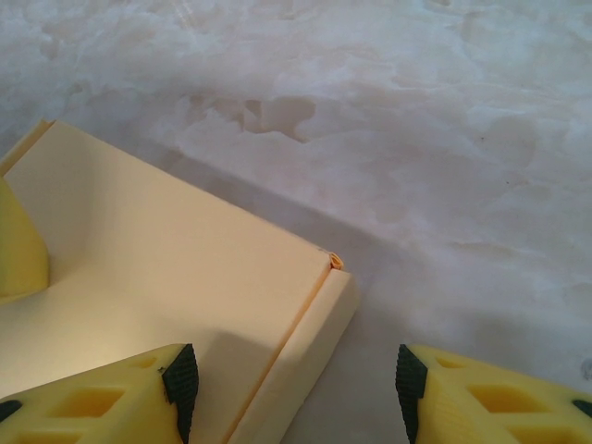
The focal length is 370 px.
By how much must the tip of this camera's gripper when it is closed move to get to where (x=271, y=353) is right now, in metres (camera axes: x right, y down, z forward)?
(-0.007, -0.001, 0.004)

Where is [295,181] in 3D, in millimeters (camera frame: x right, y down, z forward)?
(0, -20, 164)

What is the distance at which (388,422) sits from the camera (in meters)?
0.115

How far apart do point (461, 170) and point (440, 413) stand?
4.17 inches

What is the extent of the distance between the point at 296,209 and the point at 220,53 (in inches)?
4.85

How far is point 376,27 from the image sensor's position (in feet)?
0.643

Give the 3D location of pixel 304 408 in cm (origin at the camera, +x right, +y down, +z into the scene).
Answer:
(0.3, 6.2, 12.2)

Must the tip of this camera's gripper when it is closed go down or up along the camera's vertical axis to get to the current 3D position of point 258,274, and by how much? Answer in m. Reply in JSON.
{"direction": "up", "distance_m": 0.021}

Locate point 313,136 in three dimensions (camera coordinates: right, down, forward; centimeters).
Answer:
(0.8, -4.3, 17.3)

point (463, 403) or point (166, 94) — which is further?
point (166, 94)

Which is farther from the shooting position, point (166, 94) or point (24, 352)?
point (166, 94)

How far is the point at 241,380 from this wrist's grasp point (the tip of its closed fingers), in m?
0.016

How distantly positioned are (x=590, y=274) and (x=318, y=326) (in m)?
0.095

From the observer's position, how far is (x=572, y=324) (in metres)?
0.115

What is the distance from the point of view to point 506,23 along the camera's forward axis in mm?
176

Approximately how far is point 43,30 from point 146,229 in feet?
0.884

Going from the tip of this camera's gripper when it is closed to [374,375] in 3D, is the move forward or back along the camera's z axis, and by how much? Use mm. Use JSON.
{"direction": "forward", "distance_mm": 29}

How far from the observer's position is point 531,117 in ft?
0.494

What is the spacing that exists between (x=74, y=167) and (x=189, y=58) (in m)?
0.118

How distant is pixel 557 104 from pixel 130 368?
181 mm

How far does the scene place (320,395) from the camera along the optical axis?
123 mm

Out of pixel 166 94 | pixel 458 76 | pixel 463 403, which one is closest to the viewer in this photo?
pixel 463 403

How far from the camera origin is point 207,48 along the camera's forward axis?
0.223m

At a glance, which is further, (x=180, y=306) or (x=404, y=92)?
(x=404, y=92)

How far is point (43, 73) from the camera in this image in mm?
256

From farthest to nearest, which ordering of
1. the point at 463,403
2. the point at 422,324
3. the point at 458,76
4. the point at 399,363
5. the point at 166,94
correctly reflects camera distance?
the point at 166,94, the point at 458,76, the point at 422,324, the point at 399,363, the point at 463,403

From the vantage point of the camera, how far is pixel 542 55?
163 millimetres
